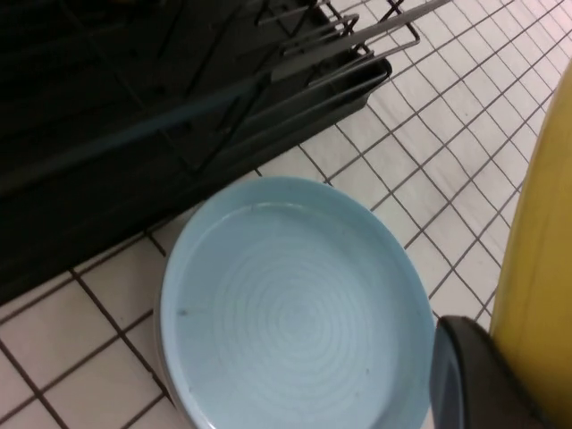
point (356,264) → the light blue plate at (286,303) length (centimetres): 6.1
further back: point (400,64) or the light blue plate at (286,303): point (400,64)
point (254,269) depth (centimetres): 33.2
point (322,219) distance from viewpoint (centimetres): 36.8
dist point (337,335) to point (400,64) (centimetres): 30.1
point (398,295) vs point (399,147) farther: point (399,147)
point (337,335) camera depth (centimetres): 33.9
